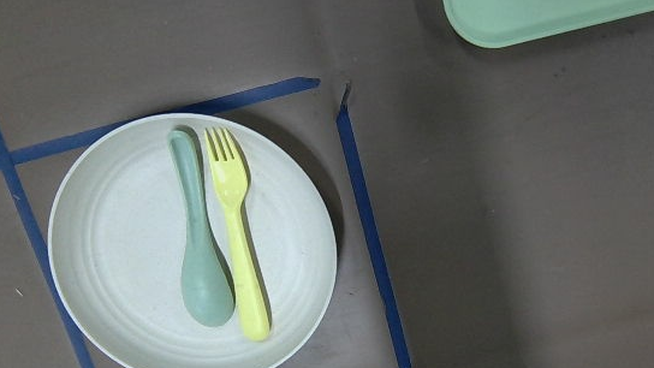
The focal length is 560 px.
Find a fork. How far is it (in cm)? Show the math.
Position in the image: (237, 247)
Edges: (221, 128), (262, 341)
Apparent size = √((262 - 221)² + (341 - 128)²) = 217 px
True size ≈ 16.2 cm
Distance = focal length · true size / apparent size = 560 · 16.2 / 217 = 41.8 cm
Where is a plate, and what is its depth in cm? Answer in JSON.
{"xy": [114, 262], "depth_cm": 42.0}
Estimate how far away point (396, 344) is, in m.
0.445
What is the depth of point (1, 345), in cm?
43.3
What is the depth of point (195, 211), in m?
0.410
